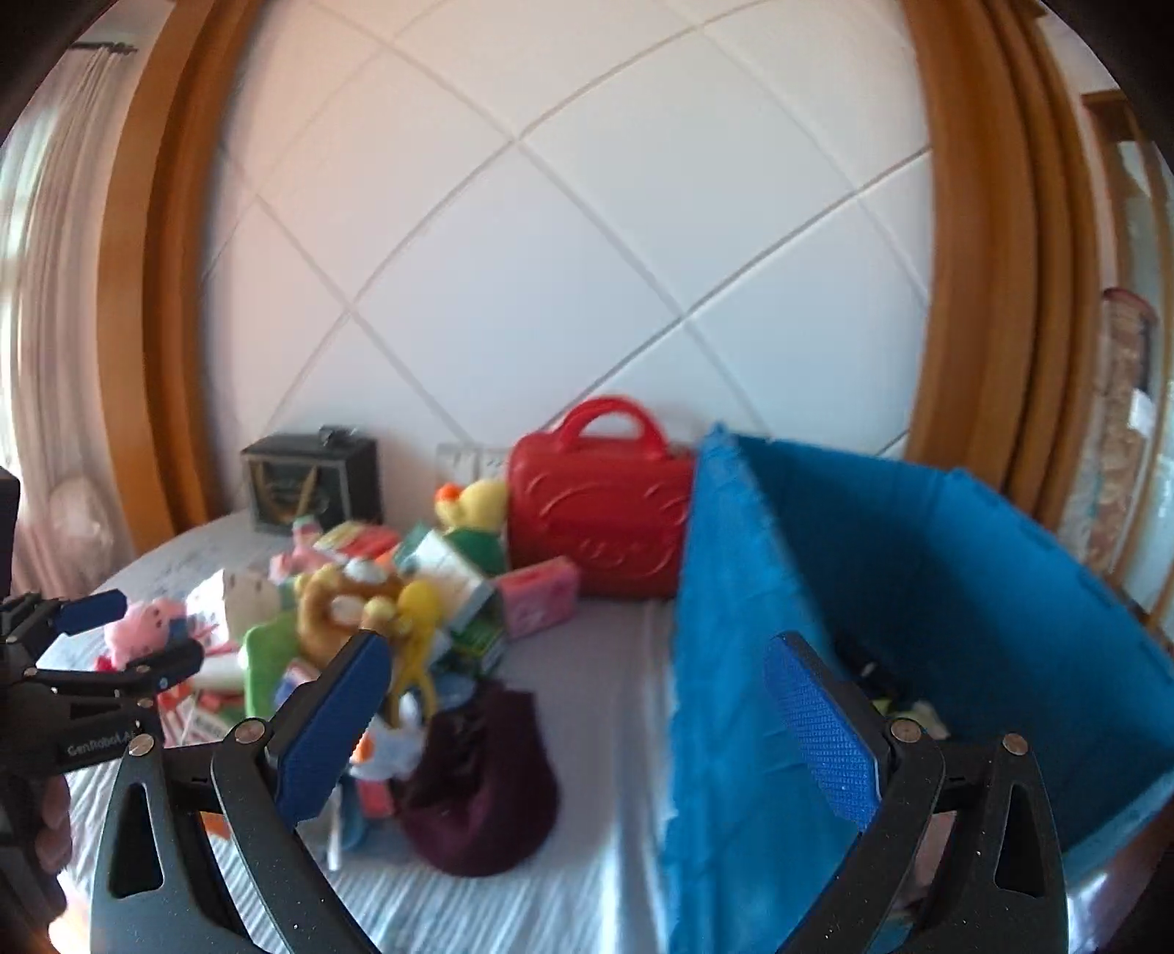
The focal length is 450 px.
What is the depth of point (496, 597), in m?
0.550
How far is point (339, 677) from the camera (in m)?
0.083
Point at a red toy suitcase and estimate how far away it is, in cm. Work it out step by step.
Pixel: (596, 507)
Edge pixels: (584, 593), (609, 395)
Apparent size = √((609 − 584)² + (593 − 395)²) = 200 px
Physical size ≈ 28.9 cm
Distance from the camera = focal length × physical size / apparent size = 450 × 28.9 / 200 = 65.0 cm
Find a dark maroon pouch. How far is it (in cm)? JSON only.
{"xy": [482, 786], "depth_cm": 33.8}
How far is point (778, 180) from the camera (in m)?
0.543
